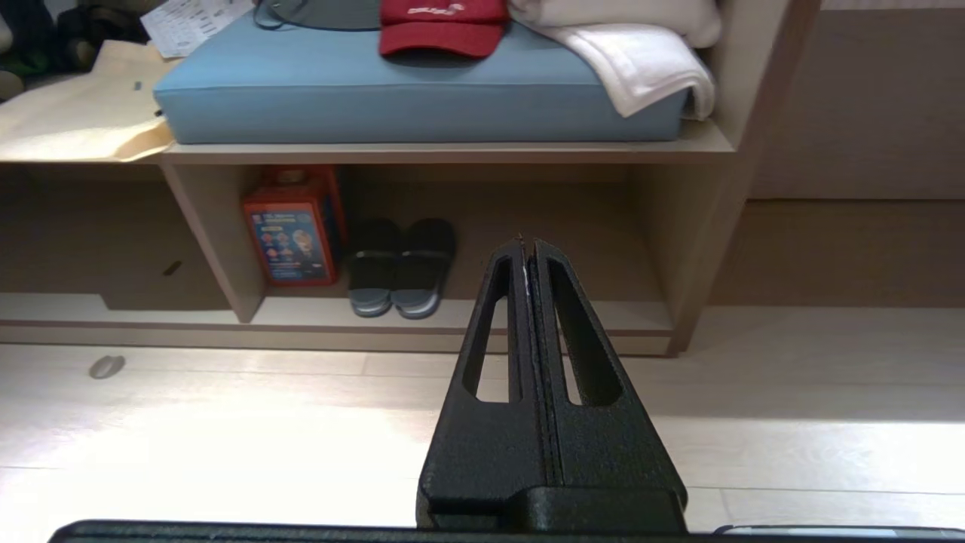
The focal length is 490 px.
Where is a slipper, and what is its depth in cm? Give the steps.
Pixel: (420, 272)
Endpoints: (400, 262), (447, 274)
Apparent span = √((447 − 400)² + (274 − 262)²) = 49 px
Physical span ≈ 9.7 cm
Distance = focal length × physical span / apparent span = 490 × 9.7 / 49 = 97.0 cm
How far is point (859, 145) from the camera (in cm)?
117.0
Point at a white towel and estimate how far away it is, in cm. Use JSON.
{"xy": [644, 62], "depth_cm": 60.9}
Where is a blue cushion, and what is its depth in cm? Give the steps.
Pixel: (289, 85)
Endpoints: (162, 80), (597, 78)
Apparent span = √((597 − 162)² + (80 − 78)²) = 435 px
Physical span ≈ 57.4 cm
Distance = focal length × physical span / apparent span = 490 × 57.4 / 435 = 64.7 cm
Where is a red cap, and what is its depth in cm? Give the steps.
Pixel: (454, 25)
Endpoints: (381, 29), (503, 29)
Apparent span = 503 − 381 = 122 px
Physical span ≈ 17.1 cm
Distance = focal length × physical span / apparent span = 490 × 17.1 / 122 = 68.7 cm
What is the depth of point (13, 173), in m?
1.249
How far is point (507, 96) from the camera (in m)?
0.633
